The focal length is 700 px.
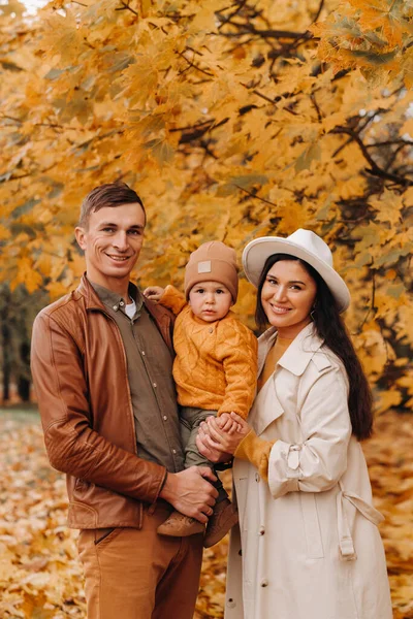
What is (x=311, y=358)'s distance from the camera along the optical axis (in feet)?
8.59

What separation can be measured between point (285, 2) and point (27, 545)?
15.1 ft

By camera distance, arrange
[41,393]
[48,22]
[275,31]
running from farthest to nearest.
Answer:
[275,31], [48,22], [41,393]

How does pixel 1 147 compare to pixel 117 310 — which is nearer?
pixel 117 310

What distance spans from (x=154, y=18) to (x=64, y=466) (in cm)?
186

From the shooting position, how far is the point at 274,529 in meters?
2.62

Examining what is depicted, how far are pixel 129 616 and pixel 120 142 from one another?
90.4 inches

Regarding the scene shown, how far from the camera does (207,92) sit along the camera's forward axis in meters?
3.05

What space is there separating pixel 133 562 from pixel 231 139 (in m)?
2.23

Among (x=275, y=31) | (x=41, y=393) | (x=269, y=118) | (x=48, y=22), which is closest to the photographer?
(x=41, y=393)

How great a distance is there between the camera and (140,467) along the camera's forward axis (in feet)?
7.97

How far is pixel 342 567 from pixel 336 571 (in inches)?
1.1

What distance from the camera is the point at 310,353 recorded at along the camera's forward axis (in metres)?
2.63

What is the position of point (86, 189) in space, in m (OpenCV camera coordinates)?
(-0.69, -0.69, 4.00)

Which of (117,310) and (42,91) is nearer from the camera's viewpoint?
(117,310)

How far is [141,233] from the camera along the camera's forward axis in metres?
2.69

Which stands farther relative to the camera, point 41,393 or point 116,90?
point 116,90

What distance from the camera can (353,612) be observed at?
2.50 m

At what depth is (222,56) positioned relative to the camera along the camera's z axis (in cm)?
355

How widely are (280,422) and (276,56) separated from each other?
2601mm

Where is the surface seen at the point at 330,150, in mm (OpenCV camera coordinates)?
(766, -982, 4281)

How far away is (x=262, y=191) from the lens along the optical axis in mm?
3721

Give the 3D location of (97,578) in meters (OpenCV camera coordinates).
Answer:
(-0.39, 0.95, 2.46)
